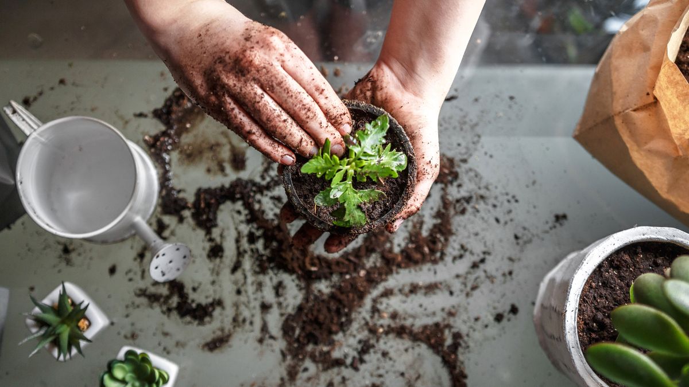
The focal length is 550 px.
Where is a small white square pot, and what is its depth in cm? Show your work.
Location: (76, 298)
Opposite edges: (26, 319), (104, 314)
Apparent size = sqrt((104 - 26)**2 + (319 - 314)**2) = 78 px
Actual size ~ 6.2 cm
Distance from the camera = focal length * actual size / apparent size = 550 * 6.2 / 78 = 43.7 cm
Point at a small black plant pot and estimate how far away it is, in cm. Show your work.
Location: (373, 210)
Opposite edges: (299, 212), (410, 145)
Apparent size = sqrt((410 - 299)**2 + (212 - 145)**2) = 130 px
Actual size ~ 8.3 cm
Distance from the camera = focal length * actual size / apparent size = 550 * 8.3 / 130 = 35.1 cm
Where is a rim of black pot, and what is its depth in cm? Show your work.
Location: (388, 215)
Opposite edges: (310, 223), (409, 137)
Apparent size = sqrt((409 - 310)**2 + (223 - 137)**2) = 131 px
Actual size ~ 8.1 cm
Distance from the camera = focal length * actual size / apparent size = 550 * 8.1 / 131 = 34.0 cm
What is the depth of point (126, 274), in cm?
46.7
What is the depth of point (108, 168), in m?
0.451
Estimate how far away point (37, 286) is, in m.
0.467
